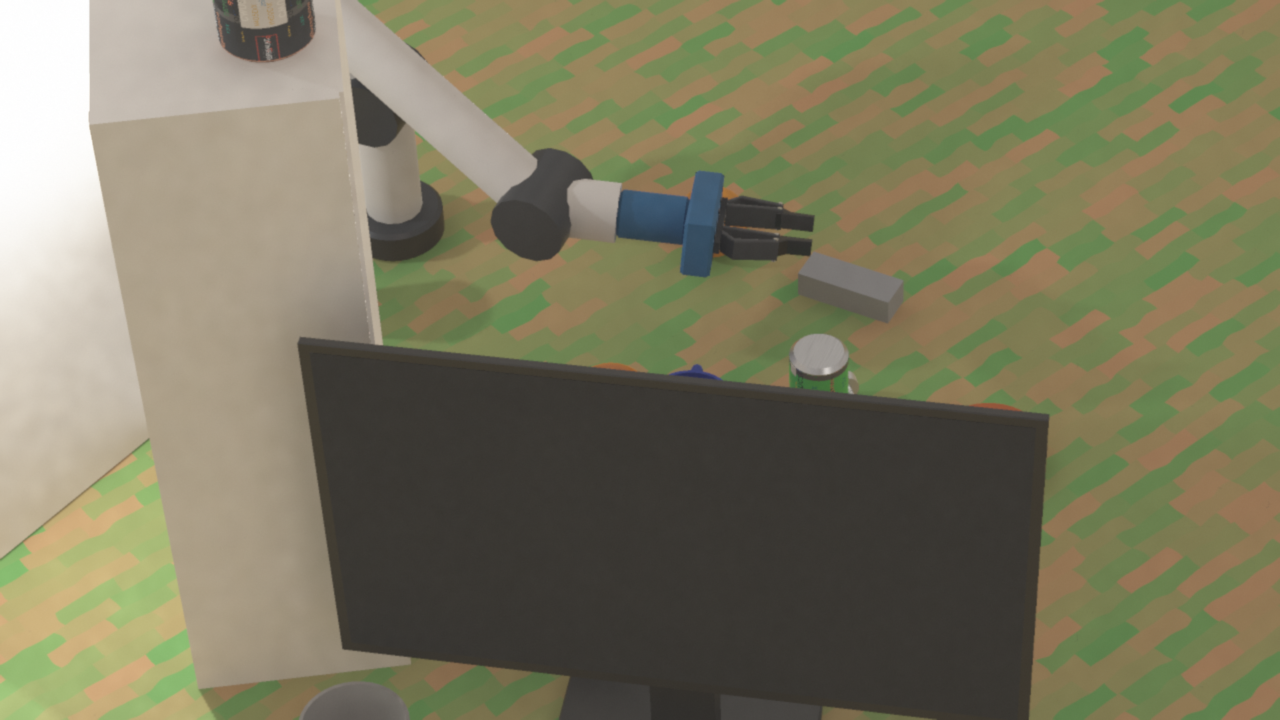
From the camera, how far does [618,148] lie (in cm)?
341.3

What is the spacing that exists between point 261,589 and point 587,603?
29.8 cm

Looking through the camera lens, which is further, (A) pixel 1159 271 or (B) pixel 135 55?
(A) pixel 1159 271

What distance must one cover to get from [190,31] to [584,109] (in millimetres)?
954

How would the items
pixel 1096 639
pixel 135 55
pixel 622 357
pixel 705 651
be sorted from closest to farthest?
pixel 135 55, pixel 705 651, pixel 1096 639, pixel 622 357

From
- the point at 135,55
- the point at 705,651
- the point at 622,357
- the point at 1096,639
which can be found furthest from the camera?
the point at 622,357

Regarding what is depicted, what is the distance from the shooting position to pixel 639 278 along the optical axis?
3.271 metres

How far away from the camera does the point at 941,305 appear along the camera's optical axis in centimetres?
322.8

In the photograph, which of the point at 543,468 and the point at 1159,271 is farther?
the point at 1159,271

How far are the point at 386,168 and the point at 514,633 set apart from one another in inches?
25.27

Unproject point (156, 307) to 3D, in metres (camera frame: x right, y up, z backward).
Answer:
(-0.374, 0.041, -2.603)

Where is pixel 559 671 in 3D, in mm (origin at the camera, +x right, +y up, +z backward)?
(-67, -258, -2790)

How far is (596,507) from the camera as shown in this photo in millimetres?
2642

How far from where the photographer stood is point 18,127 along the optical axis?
2.799m

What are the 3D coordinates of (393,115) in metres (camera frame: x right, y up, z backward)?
(-0.232, 0.230, -3.166)

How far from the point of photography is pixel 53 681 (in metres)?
2.924

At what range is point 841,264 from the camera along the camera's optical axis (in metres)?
3.234

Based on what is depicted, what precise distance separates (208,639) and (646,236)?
56.4cm

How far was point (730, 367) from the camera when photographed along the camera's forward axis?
3176mm

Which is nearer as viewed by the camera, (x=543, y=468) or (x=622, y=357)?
(x=543, y=468)

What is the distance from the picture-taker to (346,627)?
2.802 meters

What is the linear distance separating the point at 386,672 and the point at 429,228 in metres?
0.546

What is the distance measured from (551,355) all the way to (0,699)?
625 mm
